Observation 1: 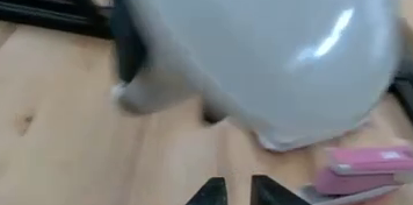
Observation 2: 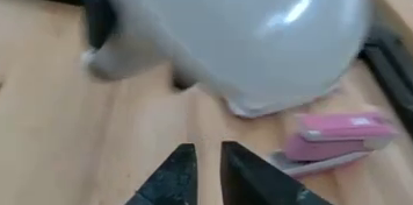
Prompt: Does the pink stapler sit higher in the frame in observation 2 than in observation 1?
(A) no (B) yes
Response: (B)

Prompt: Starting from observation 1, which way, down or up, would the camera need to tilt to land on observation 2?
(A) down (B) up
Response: (A)

